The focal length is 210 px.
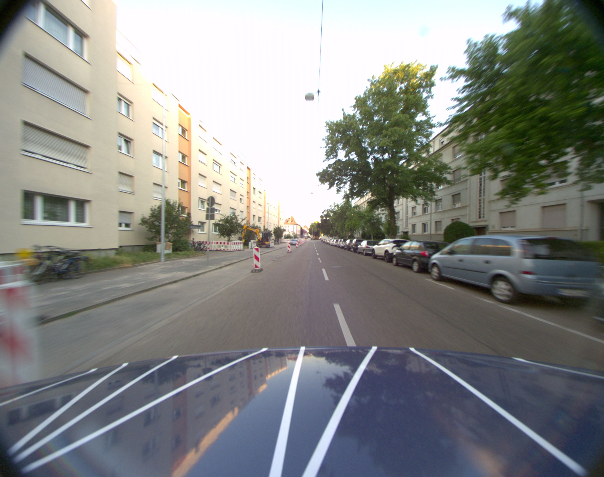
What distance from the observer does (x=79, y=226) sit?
10.6m

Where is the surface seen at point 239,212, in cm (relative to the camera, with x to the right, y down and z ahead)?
(-1067, -481, 3549)

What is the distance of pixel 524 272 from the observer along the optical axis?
4.44m

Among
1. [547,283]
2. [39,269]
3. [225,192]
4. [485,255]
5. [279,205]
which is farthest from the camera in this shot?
[279,205]

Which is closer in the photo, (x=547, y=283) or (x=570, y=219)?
(x=547, y=283)

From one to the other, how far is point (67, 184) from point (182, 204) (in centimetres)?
1182

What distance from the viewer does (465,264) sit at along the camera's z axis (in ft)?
19.7

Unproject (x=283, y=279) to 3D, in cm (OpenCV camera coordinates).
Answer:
(-84, 162, 899)

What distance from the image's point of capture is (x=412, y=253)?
10047 mm

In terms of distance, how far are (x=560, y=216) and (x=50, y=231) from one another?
98.8ft

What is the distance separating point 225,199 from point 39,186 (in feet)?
72.0

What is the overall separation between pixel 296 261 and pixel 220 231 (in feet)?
46.1

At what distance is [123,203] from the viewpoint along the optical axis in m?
15.2

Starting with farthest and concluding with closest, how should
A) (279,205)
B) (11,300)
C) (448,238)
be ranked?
(279,205), (448,238), (11,300)

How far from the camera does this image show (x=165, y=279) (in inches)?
336

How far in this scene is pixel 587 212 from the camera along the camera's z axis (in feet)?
44.6

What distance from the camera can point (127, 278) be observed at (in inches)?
332

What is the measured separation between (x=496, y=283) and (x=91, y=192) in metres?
16.9

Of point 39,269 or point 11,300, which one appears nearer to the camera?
point 11,300

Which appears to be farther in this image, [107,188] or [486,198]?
[486,198]

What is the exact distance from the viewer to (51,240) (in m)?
9.35

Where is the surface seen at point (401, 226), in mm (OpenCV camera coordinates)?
(19397, -2787, 41918)

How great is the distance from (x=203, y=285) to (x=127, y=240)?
1221 centimetres
